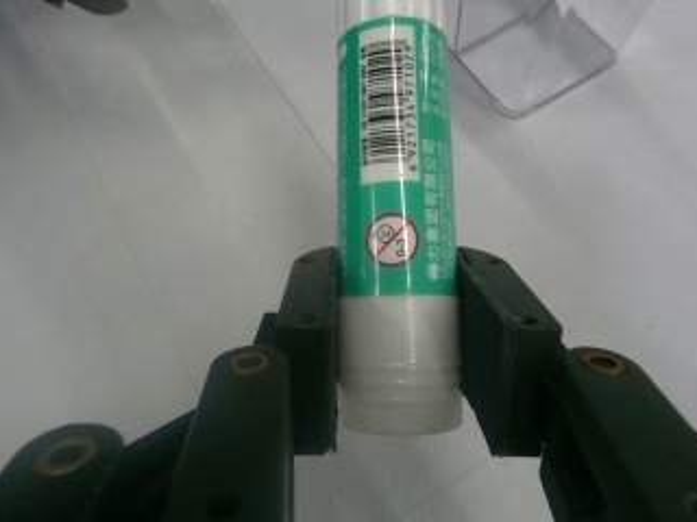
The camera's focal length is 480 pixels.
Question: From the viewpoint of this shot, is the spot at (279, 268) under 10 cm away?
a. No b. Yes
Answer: a

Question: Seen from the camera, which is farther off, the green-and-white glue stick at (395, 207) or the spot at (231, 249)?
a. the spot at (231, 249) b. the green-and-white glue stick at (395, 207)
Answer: a

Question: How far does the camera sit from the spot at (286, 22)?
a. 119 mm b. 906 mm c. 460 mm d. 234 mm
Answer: d

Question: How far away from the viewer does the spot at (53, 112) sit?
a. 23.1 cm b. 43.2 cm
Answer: a

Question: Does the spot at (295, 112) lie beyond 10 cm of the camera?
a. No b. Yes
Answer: b

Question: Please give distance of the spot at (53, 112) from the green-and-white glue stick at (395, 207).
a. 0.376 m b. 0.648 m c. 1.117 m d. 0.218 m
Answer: d

